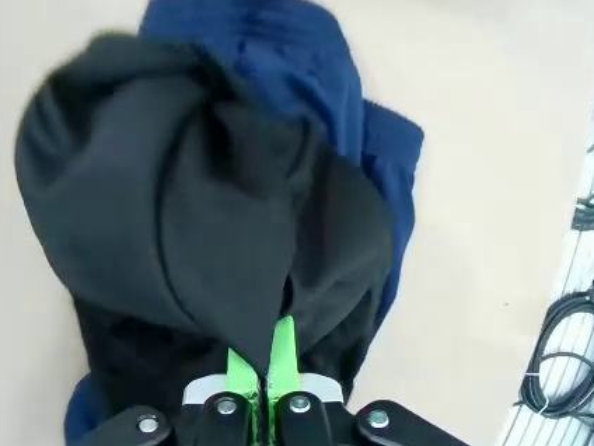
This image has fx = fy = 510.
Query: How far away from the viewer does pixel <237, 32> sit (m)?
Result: Around 0.316 m.
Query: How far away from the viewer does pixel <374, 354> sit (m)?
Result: Around 0.402 m.
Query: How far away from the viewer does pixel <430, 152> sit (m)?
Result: Around 0.389 m.
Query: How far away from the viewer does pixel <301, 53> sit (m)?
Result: Around 0.321 m.
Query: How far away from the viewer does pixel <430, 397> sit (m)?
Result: Around 0.420 m.
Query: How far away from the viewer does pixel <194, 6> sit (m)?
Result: Around 0.310 m.
